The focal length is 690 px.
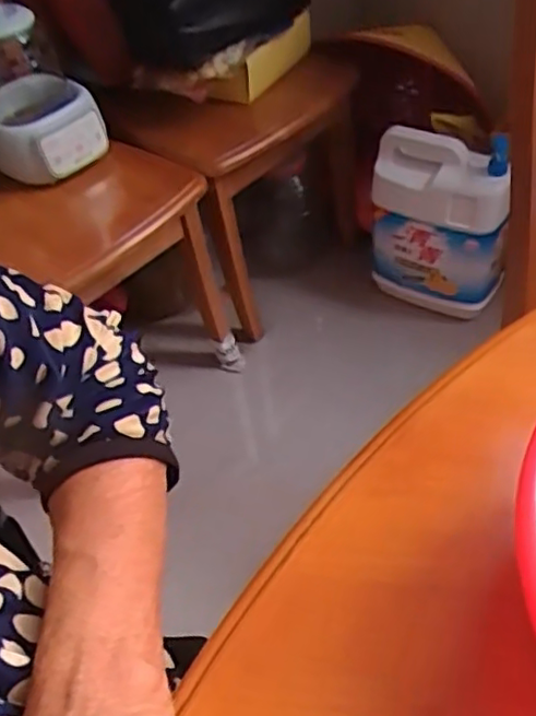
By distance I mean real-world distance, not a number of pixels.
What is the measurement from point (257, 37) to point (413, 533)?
106.9cm

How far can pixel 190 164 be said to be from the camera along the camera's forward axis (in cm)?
116.1

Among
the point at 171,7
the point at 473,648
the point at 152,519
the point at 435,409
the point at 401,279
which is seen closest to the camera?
the point at 473,648

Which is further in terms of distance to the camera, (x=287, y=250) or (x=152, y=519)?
(x=287, y=250)

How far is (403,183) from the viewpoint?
1.273 m

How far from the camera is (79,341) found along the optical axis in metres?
0.348

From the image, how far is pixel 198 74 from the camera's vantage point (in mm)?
1185

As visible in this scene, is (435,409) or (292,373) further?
(292,373)

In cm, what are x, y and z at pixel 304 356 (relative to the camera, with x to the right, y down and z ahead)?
(8.2, -0.1, 149.2)

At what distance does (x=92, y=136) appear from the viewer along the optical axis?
3.726 ft

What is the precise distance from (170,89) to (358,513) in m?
1.071

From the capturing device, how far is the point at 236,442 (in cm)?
147.6

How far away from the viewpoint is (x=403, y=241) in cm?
134.0

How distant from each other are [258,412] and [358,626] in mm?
1207

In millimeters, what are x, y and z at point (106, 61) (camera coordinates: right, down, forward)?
(-274, -510, 1251)

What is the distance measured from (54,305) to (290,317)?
3.922 feet

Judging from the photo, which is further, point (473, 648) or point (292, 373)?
point (292, 373)

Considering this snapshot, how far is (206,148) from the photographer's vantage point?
1.163 meters

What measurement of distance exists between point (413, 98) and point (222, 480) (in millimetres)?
949

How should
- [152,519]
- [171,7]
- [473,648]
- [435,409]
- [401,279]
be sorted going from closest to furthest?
[473,648] → [152,519] → [435,409] → [171,7] → [401,279]

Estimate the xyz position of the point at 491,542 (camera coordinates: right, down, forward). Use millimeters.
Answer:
(101, 83, 297)

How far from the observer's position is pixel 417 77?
57.84 inches

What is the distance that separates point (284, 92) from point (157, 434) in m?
1.077
